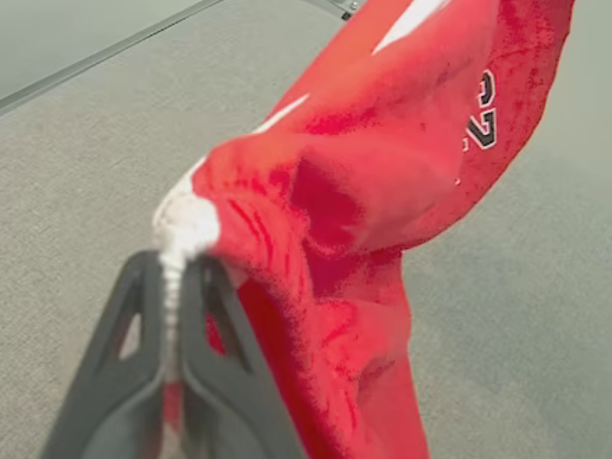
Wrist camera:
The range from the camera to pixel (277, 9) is 739 millimetres.
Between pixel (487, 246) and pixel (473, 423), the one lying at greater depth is pixel (487, 246).
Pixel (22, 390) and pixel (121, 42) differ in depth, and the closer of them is pixel (22, 390).
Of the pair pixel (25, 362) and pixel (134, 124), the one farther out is pixel (134, 124).
